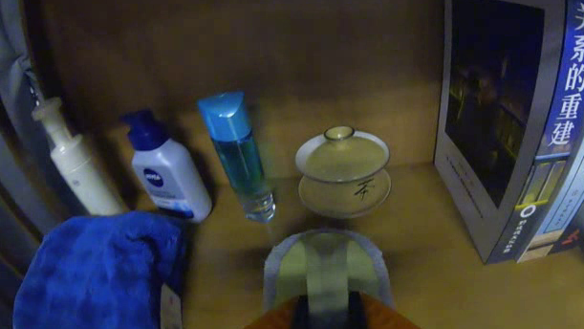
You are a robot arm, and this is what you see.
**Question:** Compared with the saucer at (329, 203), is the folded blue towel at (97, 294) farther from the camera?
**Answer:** no

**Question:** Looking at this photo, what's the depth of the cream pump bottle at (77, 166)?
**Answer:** Seen from the camera, the cream pump bottle at (77, 166) lies at a depth of 28.4 centimeters.

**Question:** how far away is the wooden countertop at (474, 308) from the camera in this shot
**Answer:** From the viewpoint of this photo, the wooden countertop at (474, 308) is 18.5 centimeters away.

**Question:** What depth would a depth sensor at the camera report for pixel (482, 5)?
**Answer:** From where the picture was taken, pixel (482, 5) is about 16.4 centimeters away.

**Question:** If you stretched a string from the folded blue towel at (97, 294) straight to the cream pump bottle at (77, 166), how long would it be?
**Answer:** The straight-line distance between the folded blue towel at (97, 294) and the cream pump bottle at (77, 166) is 16.6 centimeters.

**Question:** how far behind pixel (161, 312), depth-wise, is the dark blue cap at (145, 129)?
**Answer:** The depth gap between pixel (161, 312) and the farther dark blue cap at (145, 129) is 7.2 centimeters.

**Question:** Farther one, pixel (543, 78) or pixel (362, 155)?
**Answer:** For pixel (543, 78) versus pixel (362, 155), the deeper object is pixel (362, 155).

